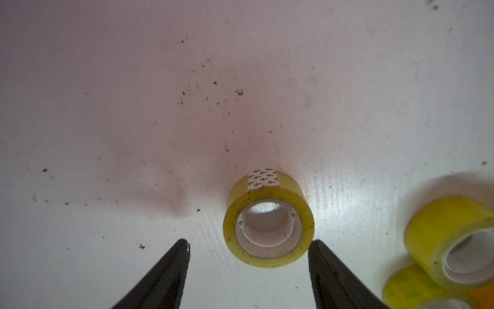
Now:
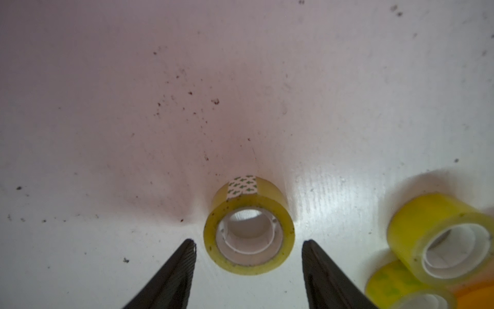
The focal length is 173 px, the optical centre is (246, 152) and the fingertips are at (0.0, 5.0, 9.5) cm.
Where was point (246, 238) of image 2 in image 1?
[262, 232]
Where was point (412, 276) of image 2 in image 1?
[431, 279]
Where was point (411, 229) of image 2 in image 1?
[432, 231]
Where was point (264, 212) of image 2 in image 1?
[284, 206]
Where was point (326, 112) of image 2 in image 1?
[351, 107]
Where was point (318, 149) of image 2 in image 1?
[339, 145]
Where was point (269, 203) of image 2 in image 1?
[290, 196]
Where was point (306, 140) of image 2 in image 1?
[328, 135]
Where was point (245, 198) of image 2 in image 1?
[267, 190]
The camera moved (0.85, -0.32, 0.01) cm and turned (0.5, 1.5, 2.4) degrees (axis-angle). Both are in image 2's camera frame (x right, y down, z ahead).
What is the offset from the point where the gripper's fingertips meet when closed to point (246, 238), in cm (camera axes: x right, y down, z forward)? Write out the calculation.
Same point in image 1: (262, 232)
Lens distortion: small
With the camera's turn undone = (262, 232) rotated by (-0.5, -1.5, -2.4) degrees = (261, 233)
Disparity in x = 261 - 246 = 15 px
Pixels from centre = 261 - 246 = 15 px
Depth = (focal length · move right - pixels from centre · move ahead) / disparity = (173 · 0.85 - 15 · 0.01) / 15 = (147.05 - 0.15) / 15 = 146.9 / 15 = 9.8 cm
Right of the camera ≈ 0.0 cm
Down from the camera ≈ 4.6 cm
From the fingertips = (right, down, depth) - fingertips = (0.0, 4.6, 9.8) - (0.0, 5.0, 9.5) = (0.0, -0.4, 0.3) cm
Is that point where the fingertips would close? yes
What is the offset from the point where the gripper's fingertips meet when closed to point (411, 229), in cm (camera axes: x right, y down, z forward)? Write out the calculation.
Same point in image 1: (432, 231)
Lens distortion: small
With the camera's turn undone = (432, 231) rotated by (-0.5, -1.5, -2.4) degrees = (426, 223)
Disparity in x = 426 - 411 = 15 px
Pixels from centre = 426 - 246 = 180 px
Depth = (focal length · move right - pixels from centre · move ahead) / disparity = (173 · 0.85 - 180 · 0.01) / 15 = (147.05 - 1.8) / 15 = 145.25 / 15 = 9.7 cm
Right of the camera ≈ 9.2 cm
Down from the camera ≈ 4.0 cm
From the fingertips = (right, down, depth) - fingertips = (9.2, 4.0, 9.7) - (0.0, 5.0, 9.5) = (9.2, -1.0, 0.2) cm
Is that point where the fingertips would close? no
